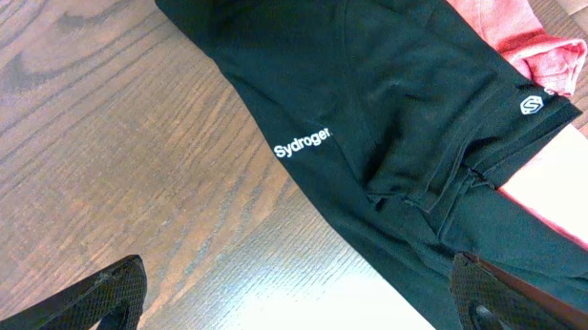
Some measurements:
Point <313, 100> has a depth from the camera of 30.0 cm.
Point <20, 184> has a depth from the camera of 30.5 cm.
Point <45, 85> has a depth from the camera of 30.6 cm.
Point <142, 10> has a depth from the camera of 30.8 cm.
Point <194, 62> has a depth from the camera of 31.0 cm.
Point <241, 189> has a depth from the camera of 31.0 cm.
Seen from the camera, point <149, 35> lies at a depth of 30.9 cm.
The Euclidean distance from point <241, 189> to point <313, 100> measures 11.3 cm.
